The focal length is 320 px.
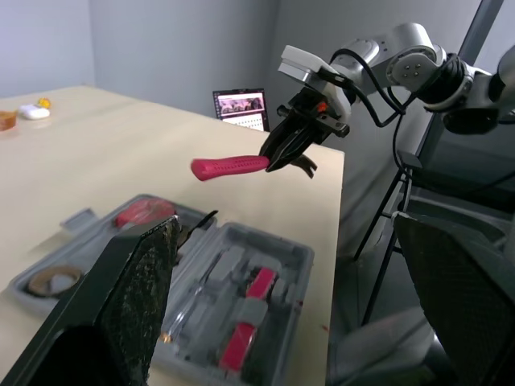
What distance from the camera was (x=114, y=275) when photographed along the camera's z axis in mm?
63

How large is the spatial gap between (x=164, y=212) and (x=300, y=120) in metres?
0.20

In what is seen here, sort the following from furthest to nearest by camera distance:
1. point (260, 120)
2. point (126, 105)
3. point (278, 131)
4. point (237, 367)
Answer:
point (260, 120), point (126, 105), point (278, 131), point (237, 367)

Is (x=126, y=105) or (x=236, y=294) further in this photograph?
(x=126, y=105)

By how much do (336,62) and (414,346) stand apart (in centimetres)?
35.9

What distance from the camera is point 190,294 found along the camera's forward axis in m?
0.29

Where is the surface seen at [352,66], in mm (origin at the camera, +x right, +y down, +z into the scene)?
(106, -151, 370)

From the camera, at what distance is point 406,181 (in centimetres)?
113.4

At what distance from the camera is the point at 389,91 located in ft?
1.32

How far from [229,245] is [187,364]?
15.6cm

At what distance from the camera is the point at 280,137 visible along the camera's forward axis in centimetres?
37.7

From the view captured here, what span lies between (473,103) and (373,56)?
133 millimetres

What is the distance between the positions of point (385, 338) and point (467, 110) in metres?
0.31

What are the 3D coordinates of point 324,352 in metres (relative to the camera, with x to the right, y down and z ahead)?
(0.056, 0.141, 0.279)

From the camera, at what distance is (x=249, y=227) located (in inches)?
15.40

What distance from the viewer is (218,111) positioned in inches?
42.59

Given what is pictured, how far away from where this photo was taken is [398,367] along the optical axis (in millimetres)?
397

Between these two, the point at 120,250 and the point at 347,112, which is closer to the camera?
the point at 120,250

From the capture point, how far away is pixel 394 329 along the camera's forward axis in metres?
0.41

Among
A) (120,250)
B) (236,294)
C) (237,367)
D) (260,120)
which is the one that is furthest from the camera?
(260,120)

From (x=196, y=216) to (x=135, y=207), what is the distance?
0.07 m

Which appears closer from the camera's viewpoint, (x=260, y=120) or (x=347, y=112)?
(x=347, y=112)

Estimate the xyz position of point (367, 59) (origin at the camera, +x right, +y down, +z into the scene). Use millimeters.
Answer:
(124, -159, 370)
